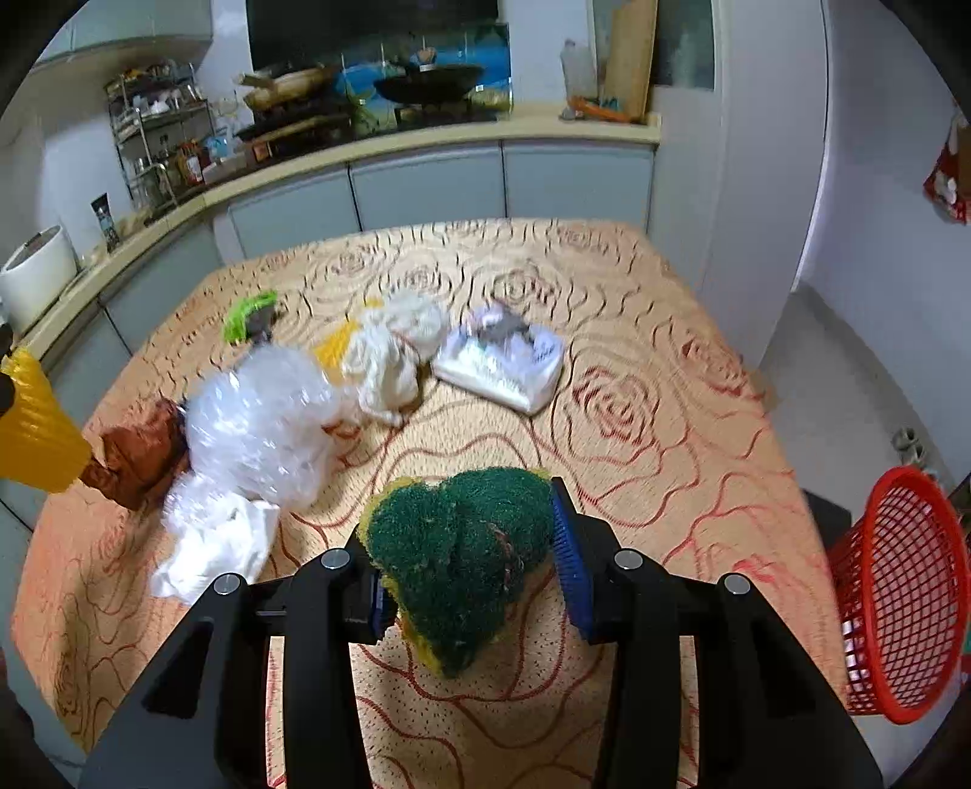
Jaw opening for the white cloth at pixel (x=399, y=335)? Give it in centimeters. 4.3 centimetres
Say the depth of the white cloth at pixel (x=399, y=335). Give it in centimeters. 21.3 centimetres
